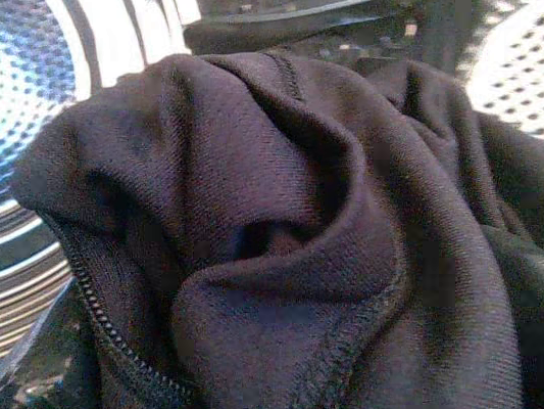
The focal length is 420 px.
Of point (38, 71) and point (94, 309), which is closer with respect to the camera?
point (94, 309)

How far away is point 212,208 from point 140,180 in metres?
0.01

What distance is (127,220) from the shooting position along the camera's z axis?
6.7 cm

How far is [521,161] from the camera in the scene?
101 mm

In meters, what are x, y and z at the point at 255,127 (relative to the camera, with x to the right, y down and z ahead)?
(-0.003, -0.012, 0.065)

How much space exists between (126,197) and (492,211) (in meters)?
0.07

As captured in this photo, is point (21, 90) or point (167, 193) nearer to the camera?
point (167, 193)

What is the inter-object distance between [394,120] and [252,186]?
0.04 m

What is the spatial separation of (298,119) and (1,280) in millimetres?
464

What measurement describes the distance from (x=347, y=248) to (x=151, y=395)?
36 millimetres

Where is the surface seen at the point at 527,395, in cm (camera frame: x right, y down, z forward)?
(3.8, 2.9, 6.2)

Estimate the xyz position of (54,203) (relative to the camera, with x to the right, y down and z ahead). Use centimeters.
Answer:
(-3.5, 0.0, 6.5)

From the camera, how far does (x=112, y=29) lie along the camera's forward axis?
470 mm

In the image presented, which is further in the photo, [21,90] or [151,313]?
[21,90]

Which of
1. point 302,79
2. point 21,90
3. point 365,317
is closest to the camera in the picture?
point 365,317

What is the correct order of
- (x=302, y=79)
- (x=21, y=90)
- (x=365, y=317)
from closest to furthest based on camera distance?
(x=365, y=317)
(x=302, y=79)
(x=21, y=90)

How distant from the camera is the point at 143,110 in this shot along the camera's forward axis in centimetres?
6.9

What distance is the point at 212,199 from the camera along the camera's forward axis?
6.1 centimetres

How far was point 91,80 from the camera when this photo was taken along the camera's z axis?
1.554 ft

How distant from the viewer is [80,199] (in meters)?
0.07

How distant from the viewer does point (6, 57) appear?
42.9cm

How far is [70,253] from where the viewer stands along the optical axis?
68mm
